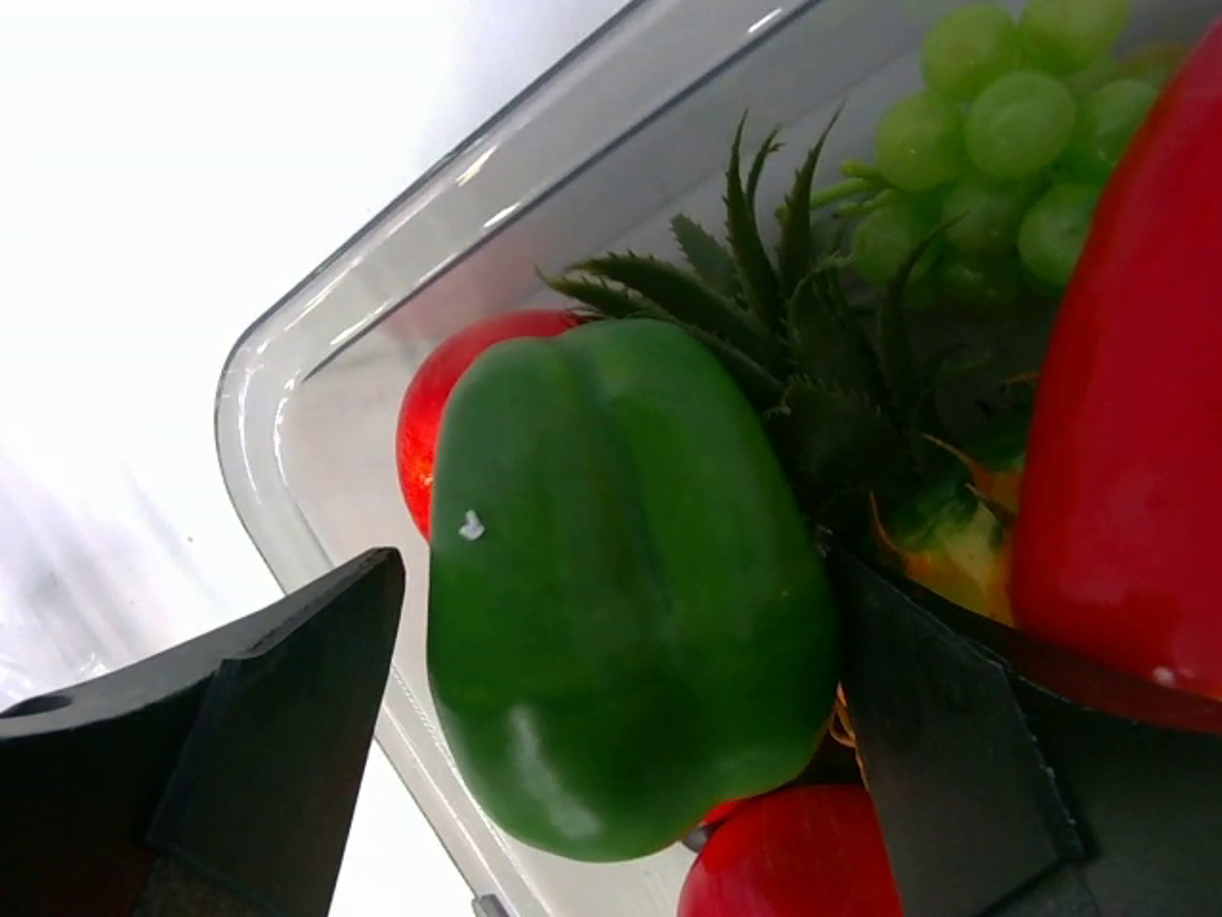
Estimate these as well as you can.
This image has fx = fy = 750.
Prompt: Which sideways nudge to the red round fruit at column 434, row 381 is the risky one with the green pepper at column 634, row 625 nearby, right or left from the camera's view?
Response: right

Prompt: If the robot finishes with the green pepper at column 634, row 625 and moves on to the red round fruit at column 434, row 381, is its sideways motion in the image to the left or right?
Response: left

